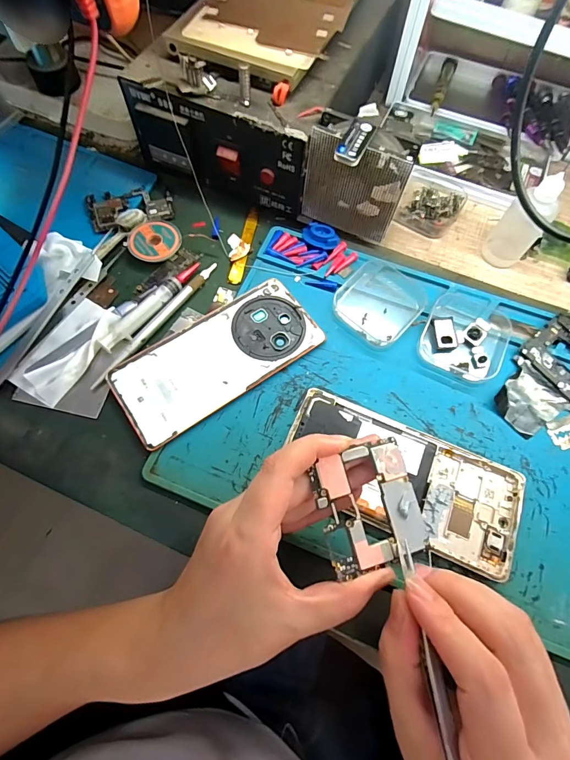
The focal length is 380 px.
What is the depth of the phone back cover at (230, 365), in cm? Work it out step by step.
Edge pixels: (124, 415), (299, 304)
Actual size ≈ 16.1 cm
Size in pixels = √((299 - 124)² + (415 - 304)²) = 207 px
Distance from the camera = focal length × actual size / size in pixels = 380 × 16.1 / 207 = 29.6 cm
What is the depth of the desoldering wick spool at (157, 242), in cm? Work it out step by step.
Edge pixels: (126, 242), (181, 242)
Actual size ≈ 4.8 cm
Size in pixels = 181 - 126 = 55 px
Distance from the camera = focal length × actual size / size in pixels = 380 × 4.8 / 55 = 33.2 cm
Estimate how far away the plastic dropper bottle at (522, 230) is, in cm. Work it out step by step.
Edge pixels: (563, 172), (491, 266)
Actual size ≈ 9.9 cm
Size in pixels = √((563 - 491)² + (266 - 172)²) = 118 px
Distance from the camera = focal length × actual size / size in pixels = 380 × 9.9 / 118 = 31.9 cm
